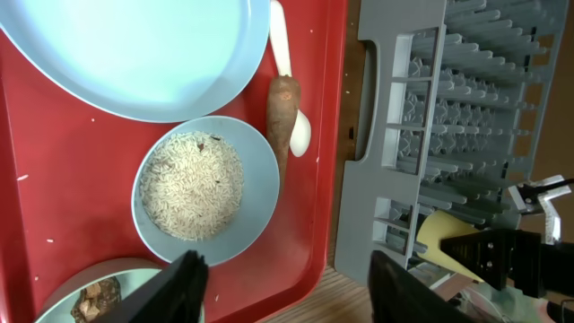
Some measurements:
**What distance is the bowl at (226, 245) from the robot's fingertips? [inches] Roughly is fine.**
7

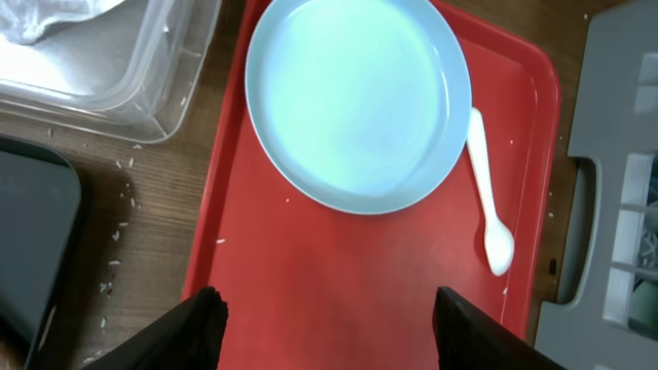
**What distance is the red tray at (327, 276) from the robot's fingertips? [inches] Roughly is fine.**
7

